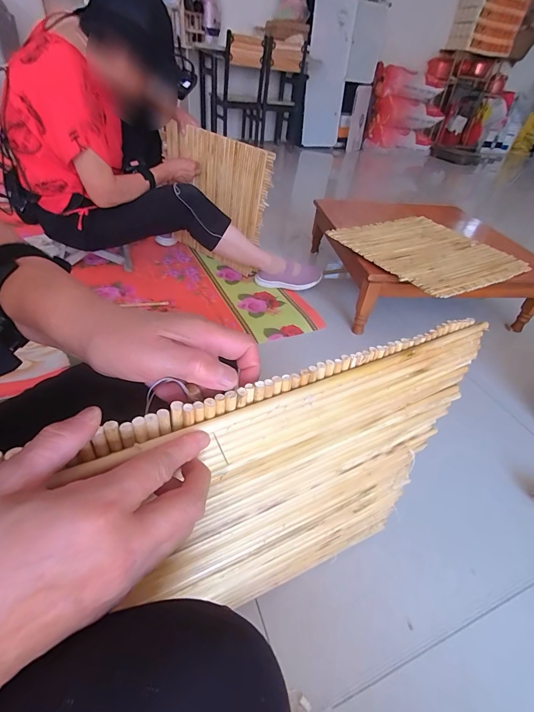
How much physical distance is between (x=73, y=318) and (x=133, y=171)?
1.004 metres

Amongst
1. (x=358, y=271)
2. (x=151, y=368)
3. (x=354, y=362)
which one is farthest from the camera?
(x=358, y=271)

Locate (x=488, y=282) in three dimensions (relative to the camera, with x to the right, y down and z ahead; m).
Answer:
(0.637, -0.211, 0.964)

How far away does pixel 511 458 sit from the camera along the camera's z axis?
2.575 feet

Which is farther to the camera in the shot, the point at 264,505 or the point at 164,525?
the point at 264,505

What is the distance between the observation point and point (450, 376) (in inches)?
14.64

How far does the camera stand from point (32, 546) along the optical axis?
0.137 metres

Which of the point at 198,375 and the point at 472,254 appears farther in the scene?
the point at 472,254

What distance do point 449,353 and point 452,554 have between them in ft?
1.573

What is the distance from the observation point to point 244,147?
3.475ft

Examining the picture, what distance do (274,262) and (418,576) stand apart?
974mm

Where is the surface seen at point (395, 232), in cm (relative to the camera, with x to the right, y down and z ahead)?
(45.8, -44.2, 119.4)

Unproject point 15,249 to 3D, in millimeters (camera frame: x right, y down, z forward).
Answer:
(-184, -78, 244)

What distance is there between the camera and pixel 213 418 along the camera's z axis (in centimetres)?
23.2

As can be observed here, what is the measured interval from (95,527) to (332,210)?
164.3cm

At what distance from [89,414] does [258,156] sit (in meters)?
1.088

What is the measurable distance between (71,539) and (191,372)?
98 mm

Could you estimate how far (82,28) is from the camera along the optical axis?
3.434 ft

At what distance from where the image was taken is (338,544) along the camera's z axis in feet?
1.746

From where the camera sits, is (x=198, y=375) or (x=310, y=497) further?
(x=310, y=497)

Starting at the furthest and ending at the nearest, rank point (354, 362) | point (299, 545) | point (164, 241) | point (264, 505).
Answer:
point (164, 241) → point (299, 545) → point (264, 505) → point (354, 362)

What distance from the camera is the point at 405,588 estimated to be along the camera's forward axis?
585 millimetres

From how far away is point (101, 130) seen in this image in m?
0.887
